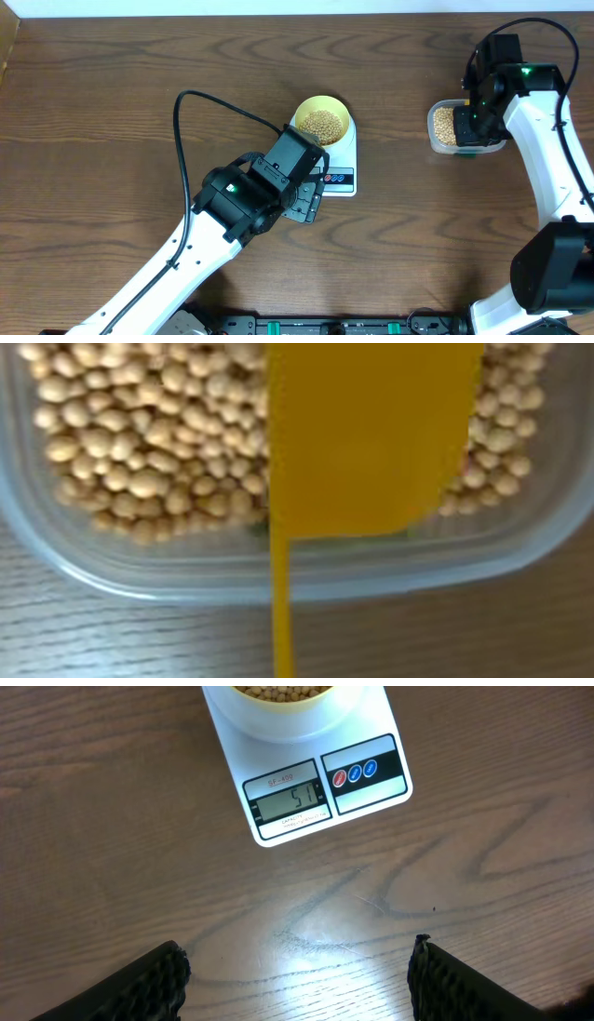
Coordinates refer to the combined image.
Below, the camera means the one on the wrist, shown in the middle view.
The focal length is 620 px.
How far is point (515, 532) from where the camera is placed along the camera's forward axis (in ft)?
0.558

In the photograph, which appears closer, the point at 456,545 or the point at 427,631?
the point at 456,545

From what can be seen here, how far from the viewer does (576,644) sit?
0.265m

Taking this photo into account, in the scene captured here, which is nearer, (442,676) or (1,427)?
(1,427)

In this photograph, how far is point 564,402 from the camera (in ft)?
0.573

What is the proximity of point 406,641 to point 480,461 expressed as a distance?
93 millimetres

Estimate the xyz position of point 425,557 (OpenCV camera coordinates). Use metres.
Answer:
(0.035, 0.013, 0.169)

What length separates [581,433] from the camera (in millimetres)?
168

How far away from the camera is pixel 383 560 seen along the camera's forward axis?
0.168 m

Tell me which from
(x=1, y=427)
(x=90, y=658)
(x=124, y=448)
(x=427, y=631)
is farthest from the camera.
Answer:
(x=427, y=631)

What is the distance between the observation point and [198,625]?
0.233 meters

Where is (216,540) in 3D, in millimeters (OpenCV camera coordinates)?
(-23, 9, 173)

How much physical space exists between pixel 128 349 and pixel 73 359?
0.044 ft

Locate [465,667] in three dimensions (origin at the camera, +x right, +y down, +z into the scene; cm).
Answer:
(7.1, 6.6, 25.7)

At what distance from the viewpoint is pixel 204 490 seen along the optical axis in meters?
0.174

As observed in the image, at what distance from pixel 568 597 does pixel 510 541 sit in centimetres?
11.0

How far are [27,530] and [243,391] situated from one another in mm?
66

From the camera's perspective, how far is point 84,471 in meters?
0.155

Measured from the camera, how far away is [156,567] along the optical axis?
158mm

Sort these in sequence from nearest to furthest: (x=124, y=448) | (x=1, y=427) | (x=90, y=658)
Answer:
(x=1, y=427)
(x=124, y=448)
(x=90, y=658)

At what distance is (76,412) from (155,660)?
0.114m

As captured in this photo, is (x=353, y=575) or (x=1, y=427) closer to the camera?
(x=1, y=427)

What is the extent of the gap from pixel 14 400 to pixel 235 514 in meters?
0.065
